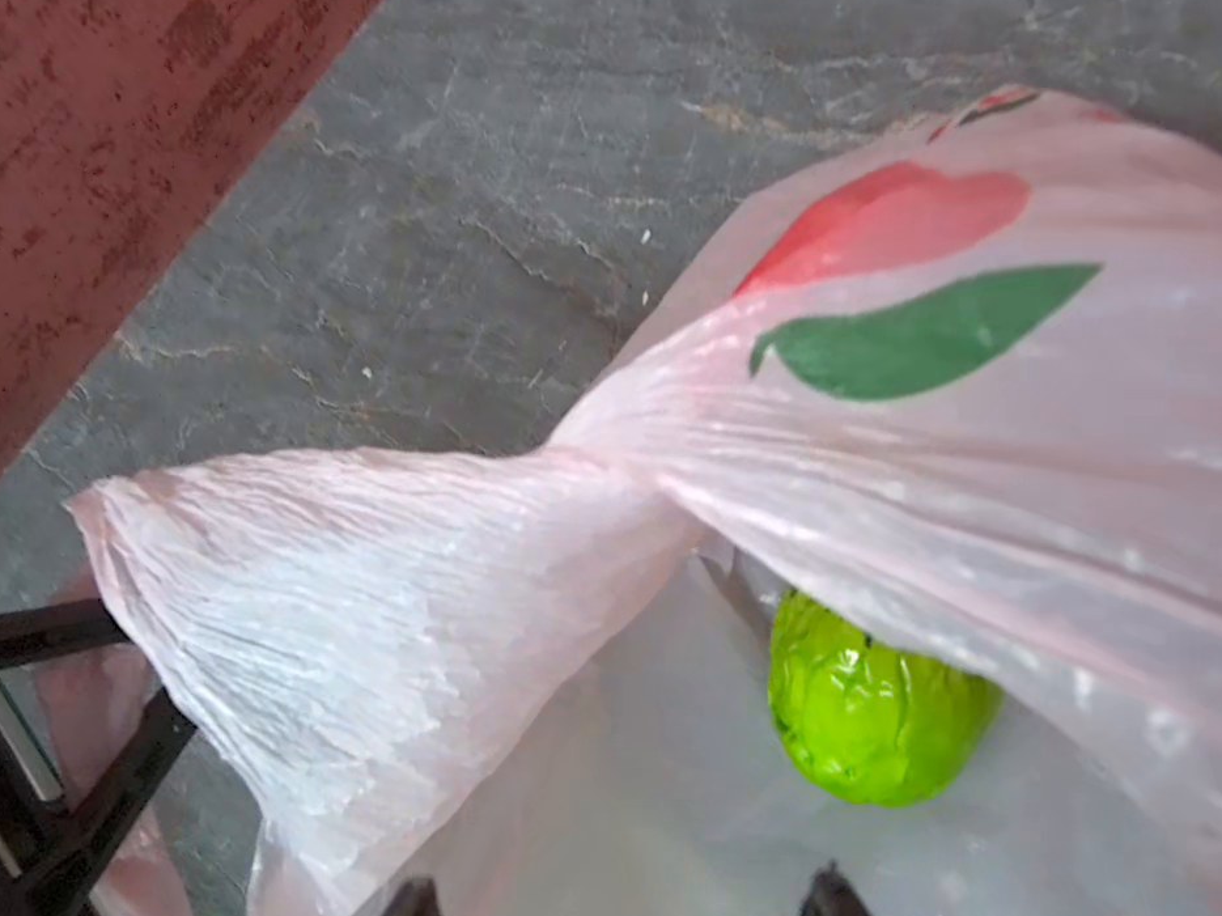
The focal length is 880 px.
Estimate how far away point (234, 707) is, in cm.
14.5
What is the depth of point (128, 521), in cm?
15.9
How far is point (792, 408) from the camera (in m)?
0.108
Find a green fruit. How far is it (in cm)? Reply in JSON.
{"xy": [878, 712], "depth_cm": 25.4}
